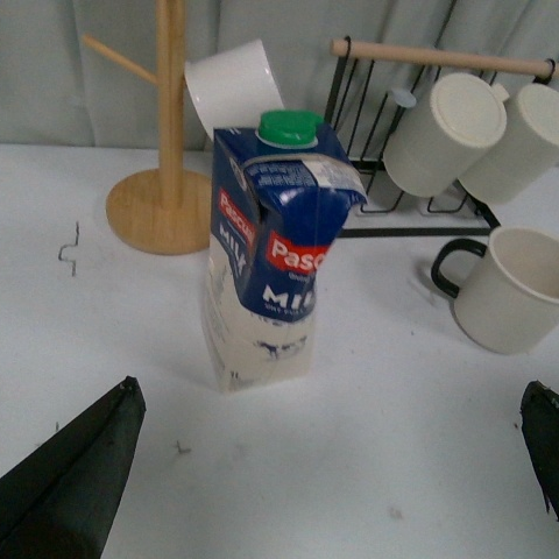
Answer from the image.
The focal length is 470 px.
Question: I'm curious how wide the cup seen at (530, 302) is.
[1] 0.113 m [2] 0.234 m
Answer: 1

Question: Compute the norm of the vector from the milk seen at (284, 198) to the round green cap seen at (289, 128).
[1] 0.017 m [2] 0.076 m [3] 0.029 m [4] 0.047 m
Answer: 4

Question: depth from camera for the milk seen at (284, 198)
[1] 0.072 m [2] 0.209 m [3] 0.356 m [4] 0.123 m
Answer: 2

